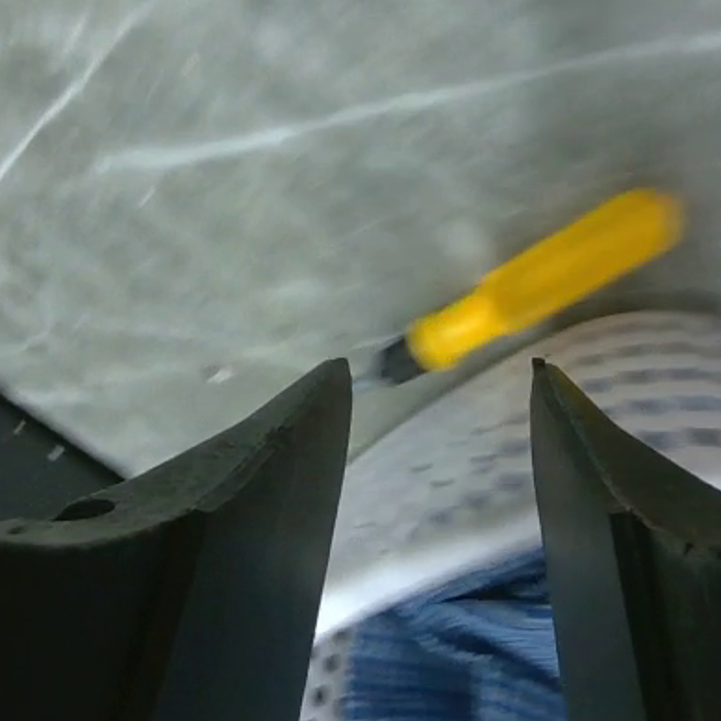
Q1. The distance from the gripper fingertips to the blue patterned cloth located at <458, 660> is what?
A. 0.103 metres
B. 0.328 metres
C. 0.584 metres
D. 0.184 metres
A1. D. 0.184 metres

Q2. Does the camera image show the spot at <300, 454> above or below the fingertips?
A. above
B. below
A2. B. below

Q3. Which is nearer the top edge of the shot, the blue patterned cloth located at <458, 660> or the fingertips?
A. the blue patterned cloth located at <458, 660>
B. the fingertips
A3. B. the fingertips

